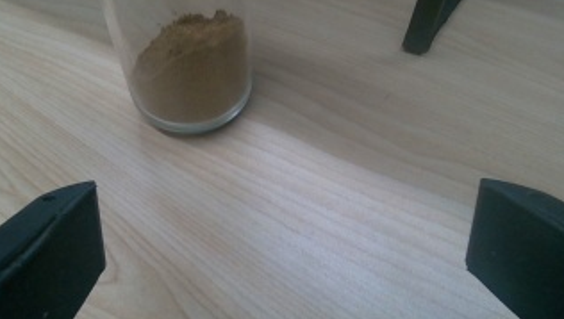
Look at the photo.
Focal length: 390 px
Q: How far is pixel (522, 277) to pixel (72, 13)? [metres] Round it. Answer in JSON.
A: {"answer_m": 0.27}
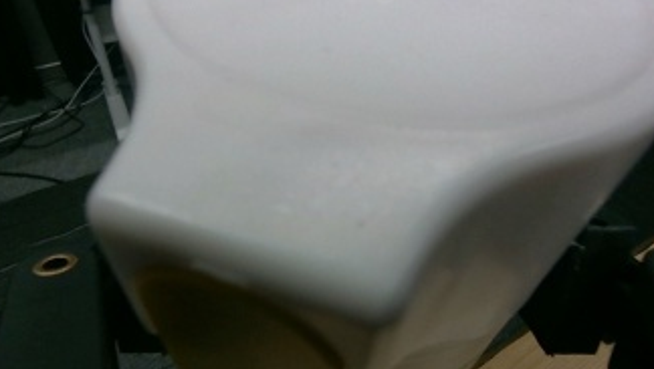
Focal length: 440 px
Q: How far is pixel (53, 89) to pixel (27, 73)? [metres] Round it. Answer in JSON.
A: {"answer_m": 0.15}
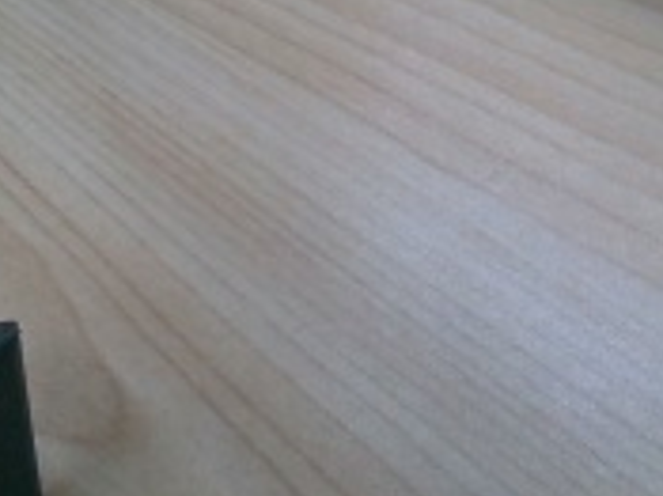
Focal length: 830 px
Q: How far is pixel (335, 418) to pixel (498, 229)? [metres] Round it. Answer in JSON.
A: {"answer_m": 0.04}
